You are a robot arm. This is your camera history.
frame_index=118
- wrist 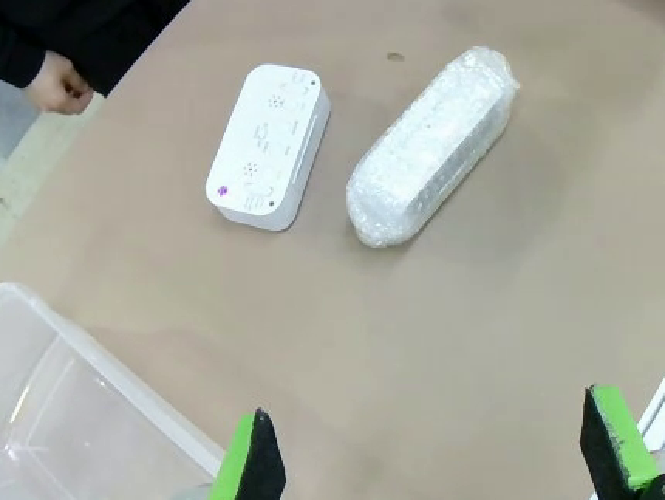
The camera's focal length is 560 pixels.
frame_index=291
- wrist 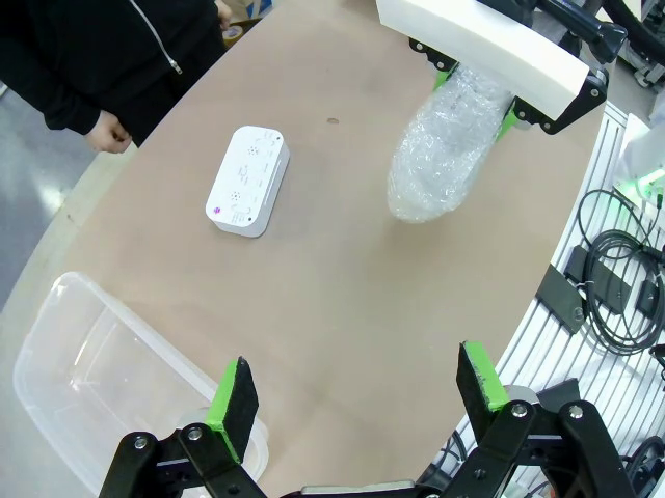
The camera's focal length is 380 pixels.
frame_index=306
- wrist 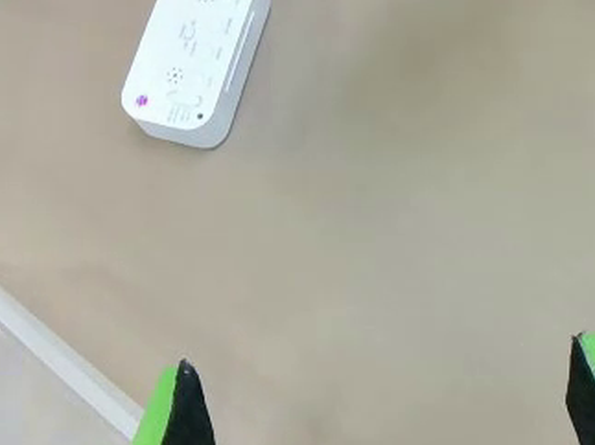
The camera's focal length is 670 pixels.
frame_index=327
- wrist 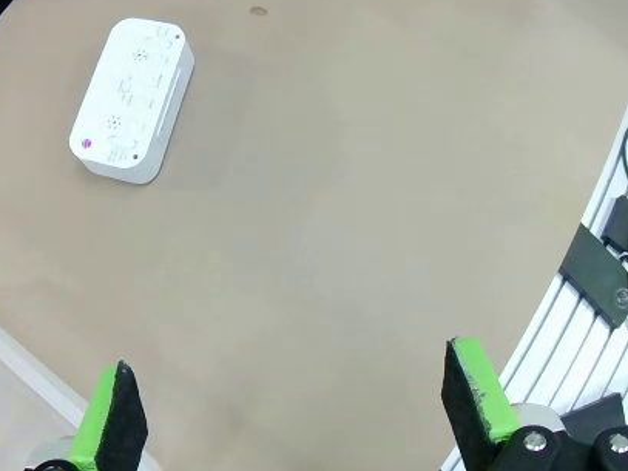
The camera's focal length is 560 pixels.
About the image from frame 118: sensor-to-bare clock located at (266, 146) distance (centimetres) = 45
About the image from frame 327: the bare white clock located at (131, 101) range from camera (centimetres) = 43
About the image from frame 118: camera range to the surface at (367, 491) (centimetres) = 42
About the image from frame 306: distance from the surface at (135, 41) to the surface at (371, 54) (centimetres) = 19
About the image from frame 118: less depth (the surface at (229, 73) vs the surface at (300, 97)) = surface at (300, 97)
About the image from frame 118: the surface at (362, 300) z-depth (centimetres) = 46
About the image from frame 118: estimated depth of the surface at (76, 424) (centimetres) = 48
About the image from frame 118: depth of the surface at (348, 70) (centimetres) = 51
